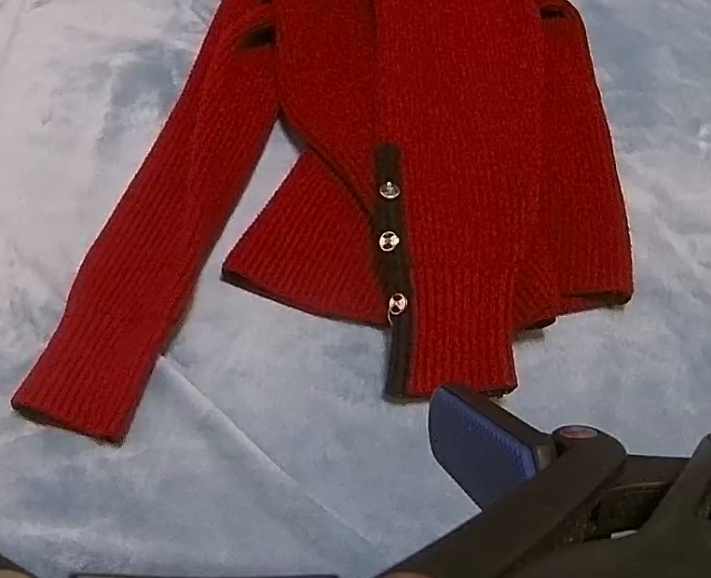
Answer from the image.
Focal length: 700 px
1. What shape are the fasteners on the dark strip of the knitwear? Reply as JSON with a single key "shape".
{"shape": "round"}
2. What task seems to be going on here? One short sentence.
The gripper seems to be folding or arranging a red knit garment on a soft blue surface.
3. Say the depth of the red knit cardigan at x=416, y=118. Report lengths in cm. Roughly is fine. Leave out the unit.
54
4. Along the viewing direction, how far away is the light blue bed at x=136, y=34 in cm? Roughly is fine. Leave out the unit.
62
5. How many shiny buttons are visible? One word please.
Three
